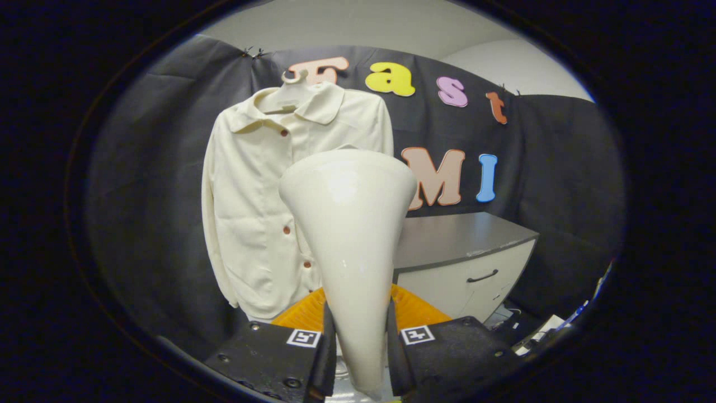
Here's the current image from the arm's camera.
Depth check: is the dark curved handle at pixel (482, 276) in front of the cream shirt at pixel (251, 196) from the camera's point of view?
no
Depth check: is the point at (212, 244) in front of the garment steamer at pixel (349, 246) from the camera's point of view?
no
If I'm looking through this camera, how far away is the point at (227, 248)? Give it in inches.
about 10.8 in
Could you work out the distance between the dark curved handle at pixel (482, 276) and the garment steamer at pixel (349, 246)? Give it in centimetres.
about 42.3 cm
